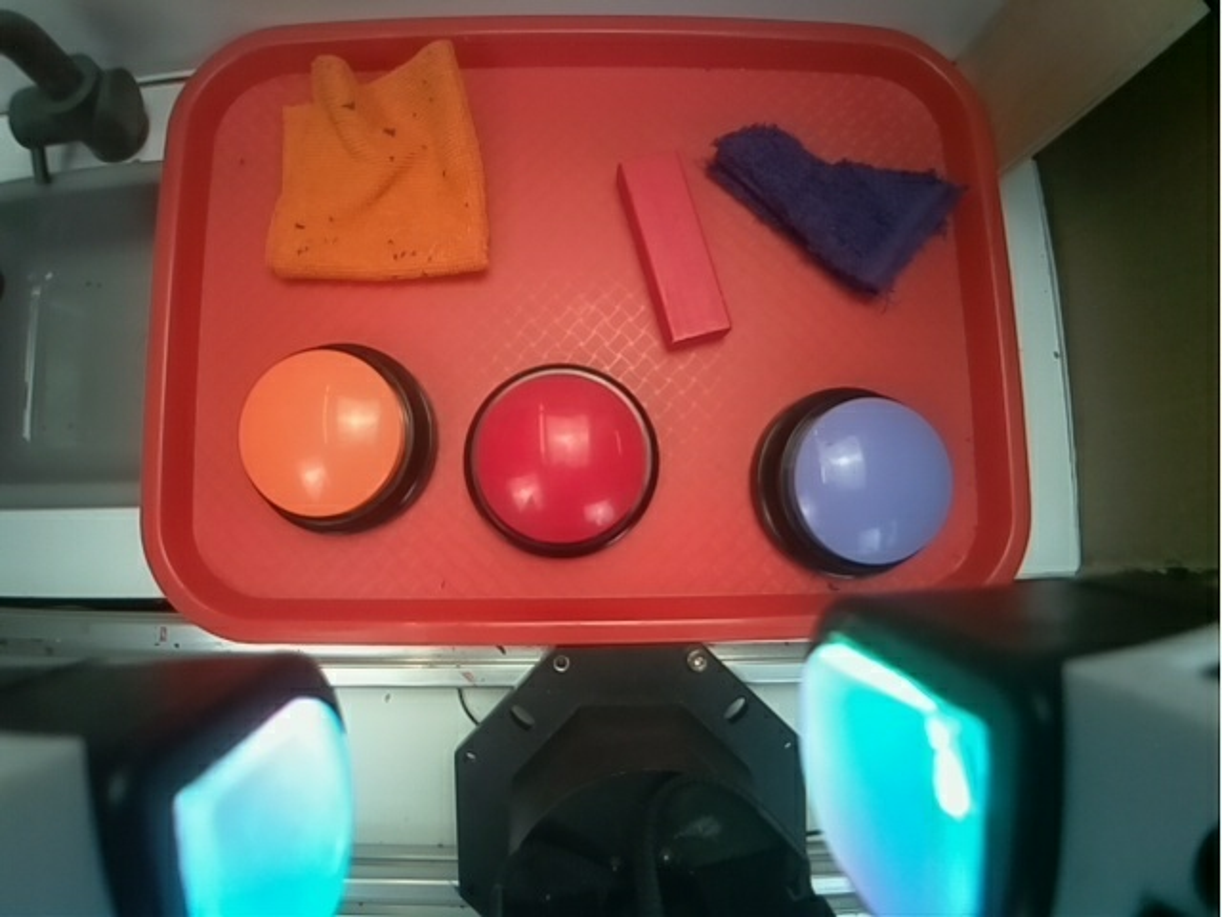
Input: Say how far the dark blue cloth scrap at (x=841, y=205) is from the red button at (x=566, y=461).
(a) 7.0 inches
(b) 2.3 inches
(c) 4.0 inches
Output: a
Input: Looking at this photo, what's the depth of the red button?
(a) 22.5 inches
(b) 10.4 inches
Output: b
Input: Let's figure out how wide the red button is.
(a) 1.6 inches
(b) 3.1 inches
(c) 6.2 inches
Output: b
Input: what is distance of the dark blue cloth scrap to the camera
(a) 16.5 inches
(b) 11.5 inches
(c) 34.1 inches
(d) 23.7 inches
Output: b
